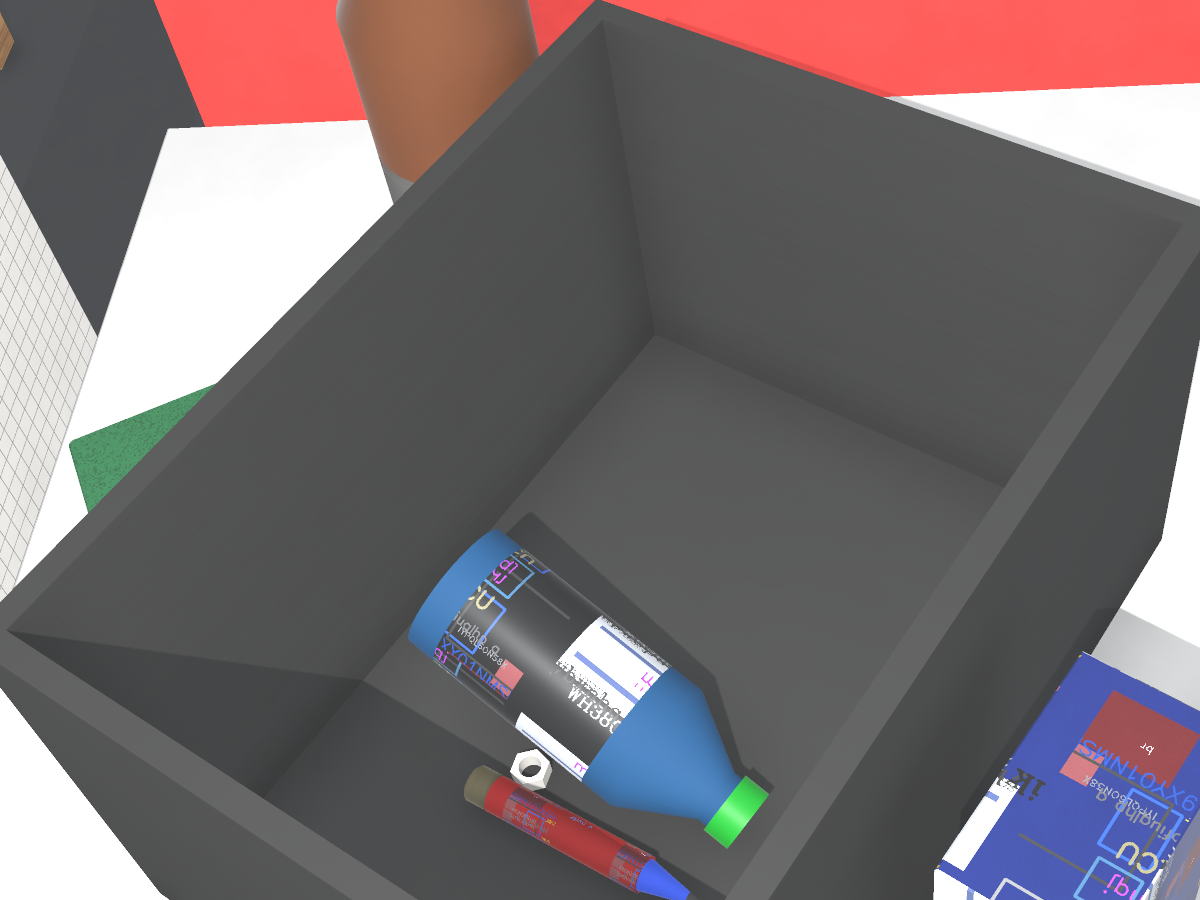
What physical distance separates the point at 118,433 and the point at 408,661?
0.678ft

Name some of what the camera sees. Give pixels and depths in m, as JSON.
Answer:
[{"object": "marker", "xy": [571, 835], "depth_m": 0.794}, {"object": "bottle", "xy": [582, 688], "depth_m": 0.774}]

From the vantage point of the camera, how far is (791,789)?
0.812m

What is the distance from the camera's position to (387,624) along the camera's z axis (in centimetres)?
87.6

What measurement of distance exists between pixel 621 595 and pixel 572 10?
1.426ft

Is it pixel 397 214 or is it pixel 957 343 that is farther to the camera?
pixel 957 343

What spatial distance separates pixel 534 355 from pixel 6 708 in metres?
0.317

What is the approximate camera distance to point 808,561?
0.885m

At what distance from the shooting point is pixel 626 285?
940mm

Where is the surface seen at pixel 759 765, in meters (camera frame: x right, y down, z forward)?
(0.073, 0.144, 0.821)

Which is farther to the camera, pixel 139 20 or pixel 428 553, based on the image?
pixel 139 20

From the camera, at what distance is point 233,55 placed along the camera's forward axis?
47.17 inches

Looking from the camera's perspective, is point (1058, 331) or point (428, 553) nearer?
point (1058, 331)

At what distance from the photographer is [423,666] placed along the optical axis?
0.878 m

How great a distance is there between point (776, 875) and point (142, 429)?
0.511 meters

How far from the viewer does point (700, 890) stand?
788 millimetres

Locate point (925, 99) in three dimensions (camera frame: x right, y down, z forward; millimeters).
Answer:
(195, -210, 1079)

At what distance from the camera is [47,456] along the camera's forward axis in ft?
4.160
